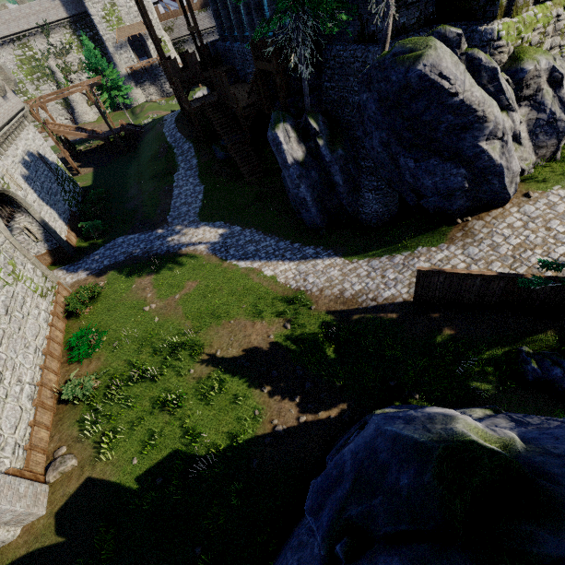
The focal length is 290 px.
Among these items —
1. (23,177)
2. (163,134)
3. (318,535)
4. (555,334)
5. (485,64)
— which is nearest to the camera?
(318,535)

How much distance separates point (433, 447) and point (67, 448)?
14043 mm

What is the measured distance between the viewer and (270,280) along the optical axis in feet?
53.9

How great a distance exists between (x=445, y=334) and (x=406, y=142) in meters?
7.75

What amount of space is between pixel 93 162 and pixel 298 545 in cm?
4592

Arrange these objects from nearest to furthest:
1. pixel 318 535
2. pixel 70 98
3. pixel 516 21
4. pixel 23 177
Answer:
pixel 318 535
pixel 516 21
pixel 23 177
pixel 70 98

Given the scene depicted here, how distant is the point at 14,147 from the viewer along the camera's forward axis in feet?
74.7

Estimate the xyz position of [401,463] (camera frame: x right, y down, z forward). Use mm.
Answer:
(2068, 3139, 5126)

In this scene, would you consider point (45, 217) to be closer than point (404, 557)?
No

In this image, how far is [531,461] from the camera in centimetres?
460

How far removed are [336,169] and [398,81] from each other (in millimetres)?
6349

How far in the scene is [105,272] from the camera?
815 inches

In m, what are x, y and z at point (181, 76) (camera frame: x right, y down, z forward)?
(-9.78, -19.85, 28.47)

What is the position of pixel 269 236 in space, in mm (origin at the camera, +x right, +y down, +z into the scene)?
(-842, -3023, 19279)

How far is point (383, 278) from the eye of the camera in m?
13.4

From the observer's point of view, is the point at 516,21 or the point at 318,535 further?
the point at 516,21

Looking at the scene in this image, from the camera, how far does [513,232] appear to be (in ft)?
39.0

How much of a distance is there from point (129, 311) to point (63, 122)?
5845 cm

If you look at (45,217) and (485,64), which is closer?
(485,64)

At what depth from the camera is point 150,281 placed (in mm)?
18821

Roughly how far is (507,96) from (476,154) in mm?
2688

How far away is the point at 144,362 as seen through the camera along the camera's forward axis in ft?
47.4

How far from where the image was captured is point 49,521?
10.4 meters
